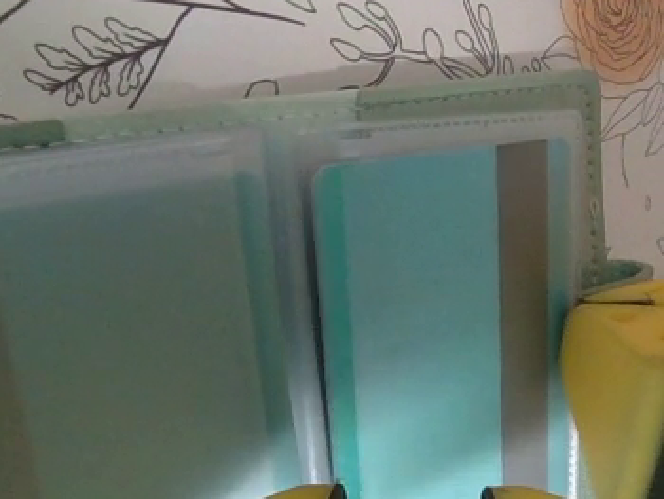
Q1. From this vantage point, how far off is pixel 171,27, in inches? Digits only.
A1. 4.2

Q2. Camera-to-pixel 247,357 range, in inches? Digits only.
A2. 4.2

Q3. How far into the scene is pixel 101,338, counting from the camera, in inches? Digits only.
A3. 3.8

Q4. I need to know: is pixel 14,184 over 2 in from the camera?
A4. Yes.

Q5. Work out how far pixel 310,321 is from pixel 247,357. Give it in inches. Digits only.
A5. 0.5

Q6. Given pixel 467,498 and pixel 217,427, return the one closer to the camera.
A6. pixel 217,427

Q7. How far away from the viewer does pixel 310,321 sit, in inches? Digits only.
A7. 4.5

